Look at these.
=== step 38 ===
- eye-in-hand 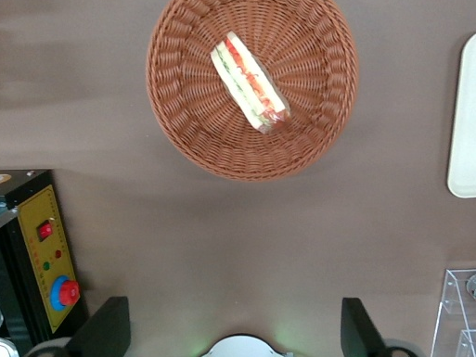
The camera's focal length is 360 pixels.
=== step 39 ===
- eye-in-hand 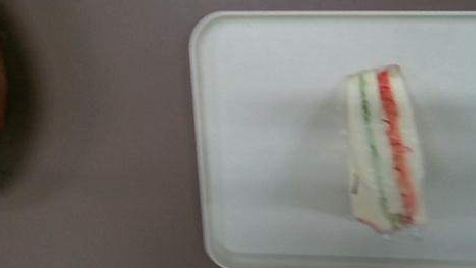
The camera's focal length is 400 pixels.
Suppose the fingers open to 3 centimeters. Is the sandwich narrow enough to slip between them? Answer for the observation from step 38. No
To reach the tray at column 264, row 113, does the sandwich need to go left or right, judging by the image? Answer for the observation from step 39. Left
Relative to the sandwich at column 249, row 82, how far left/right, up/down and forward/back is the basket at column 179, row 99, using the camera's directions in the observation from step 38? 10.9 centimeters left / 0.2 centimeters down / 8.2 centimeters forward
